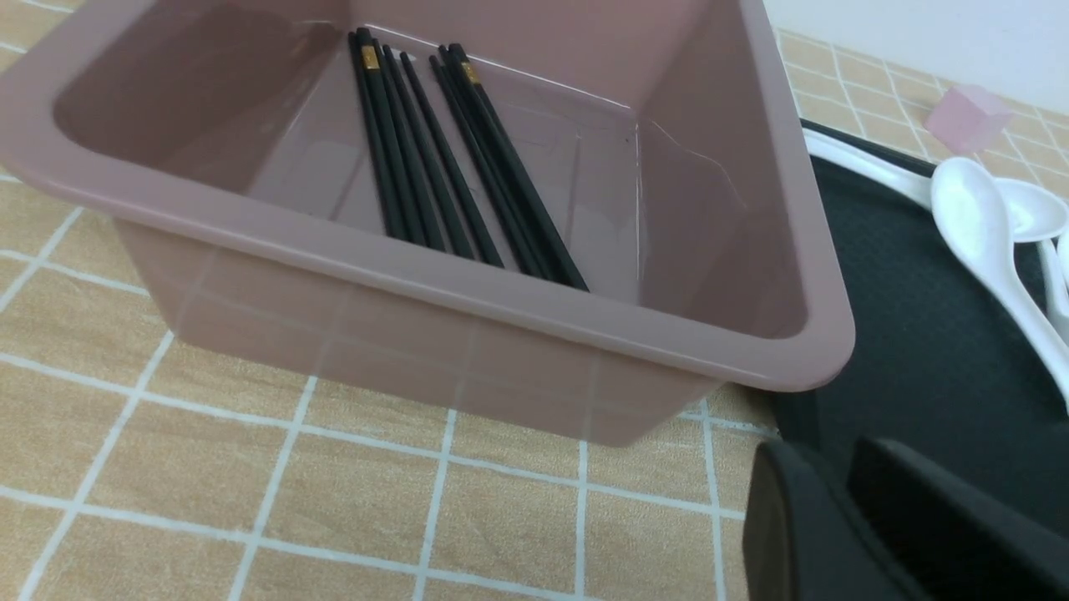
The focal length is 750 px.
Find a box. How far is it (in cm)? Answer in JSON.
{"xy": [468, 292], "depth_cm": 17.5}
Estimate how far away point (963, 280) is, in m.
0.41
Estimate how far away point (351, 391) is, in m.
0.25
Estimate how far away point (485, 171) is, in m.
0.35
